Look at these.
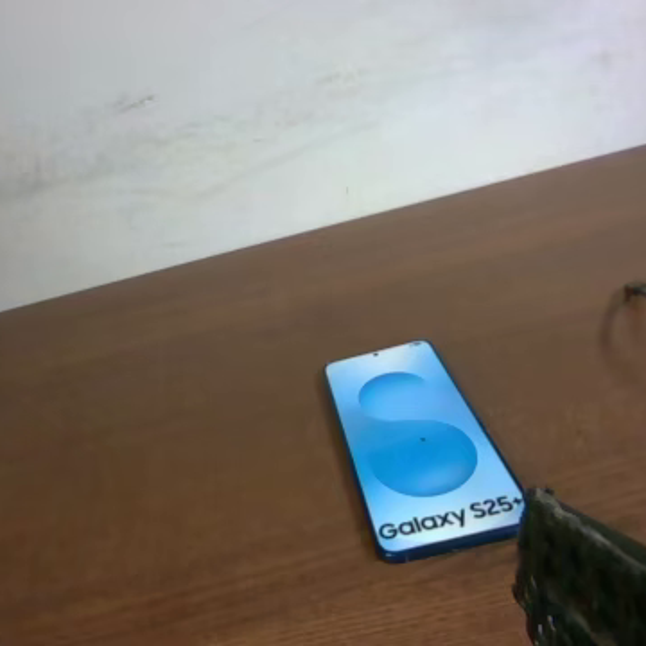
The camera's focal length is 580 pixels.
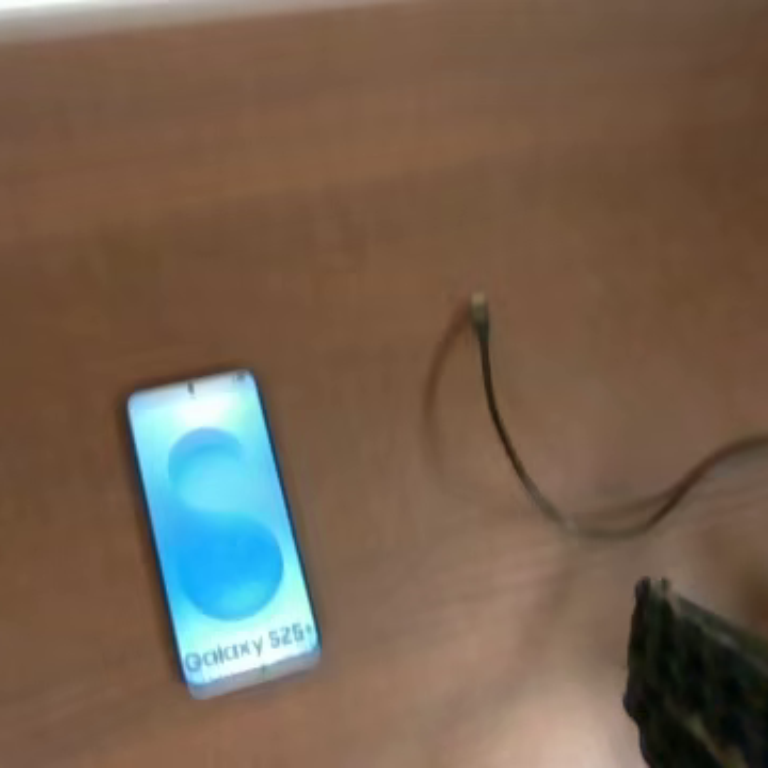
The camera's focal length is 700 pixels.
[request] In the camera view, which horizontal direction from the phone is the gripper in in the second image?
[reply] right
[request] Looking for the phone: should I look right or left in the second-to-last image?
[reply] right
